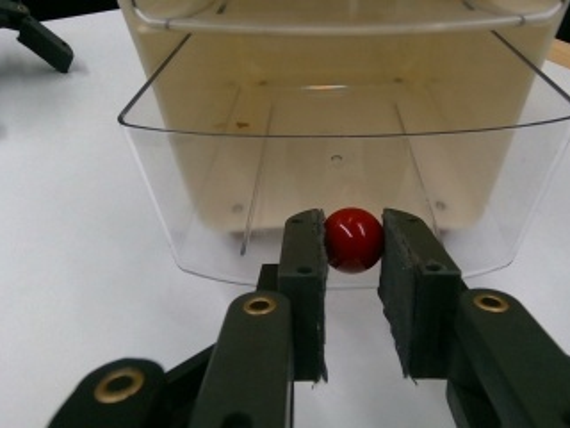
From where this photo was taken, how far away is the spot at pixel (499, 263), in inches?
about 6.7 in
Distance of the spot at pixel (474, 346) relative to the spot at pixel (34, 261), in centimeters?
about 20.4 cm
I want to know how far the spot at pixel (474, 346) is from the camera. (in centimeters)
about 6.0 cm
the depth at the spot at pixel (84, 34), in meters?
about 0.393 m
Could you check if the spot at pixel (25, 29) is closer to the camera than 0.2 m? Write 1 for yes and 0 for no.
0
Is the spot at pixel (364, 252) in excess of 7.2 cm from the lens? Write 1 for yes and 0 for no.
1
